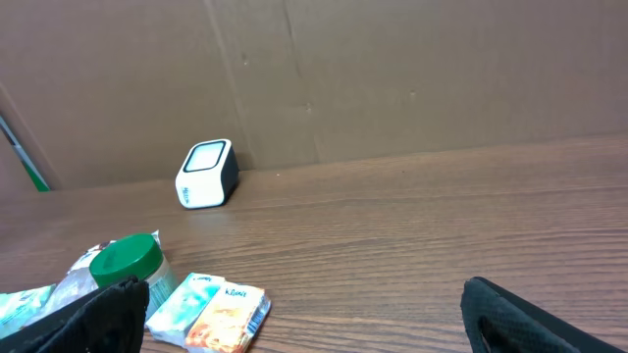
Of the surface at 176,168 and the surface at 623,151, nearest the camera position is the surface at 623,151.
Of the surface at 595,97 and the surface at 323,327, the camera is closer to the surface at 323,327.
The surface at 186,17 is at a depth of 581 millimetres.
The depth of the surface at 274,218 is 497 millimetres.
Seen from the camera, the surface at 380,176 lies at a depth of 545 millimetres.
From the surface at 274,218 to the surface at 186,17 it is 405 millimetres.
